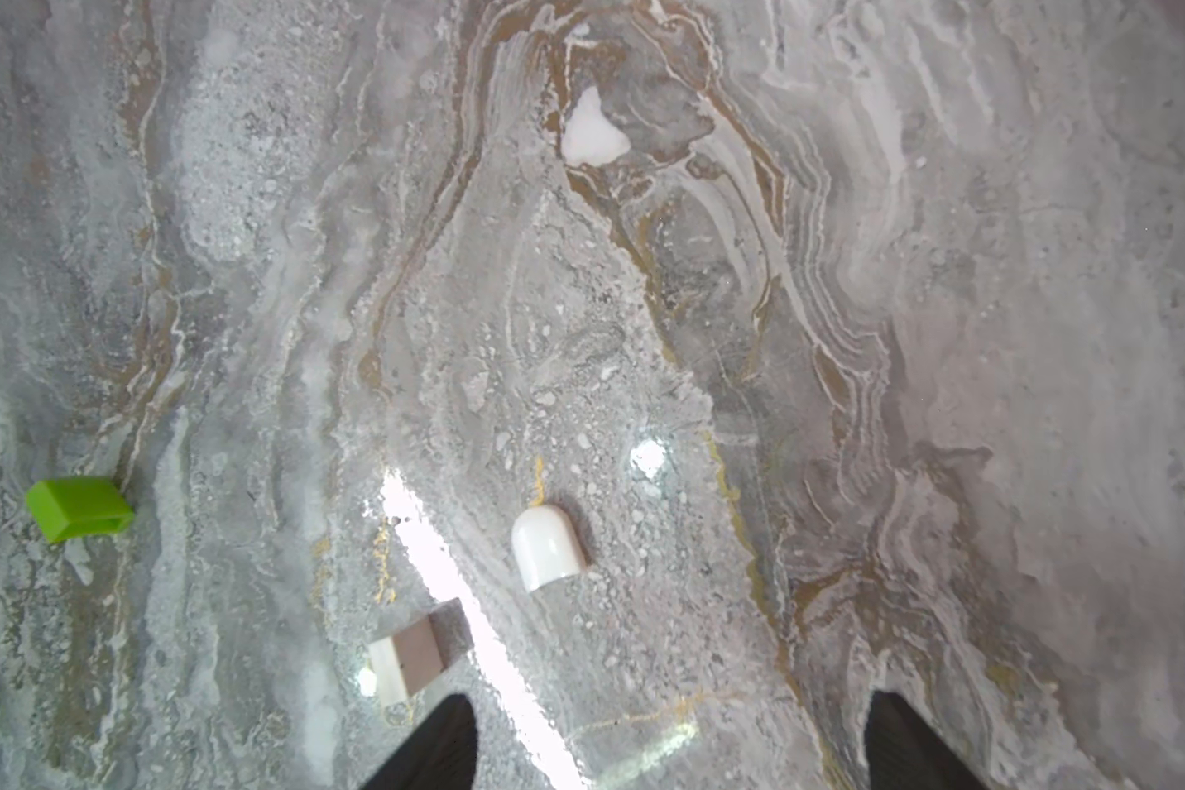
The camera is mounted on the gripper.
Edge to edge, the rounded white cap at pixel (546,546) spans 1.8 centimetres.
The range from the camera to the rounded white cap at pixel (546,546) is 14.8 centimetres.
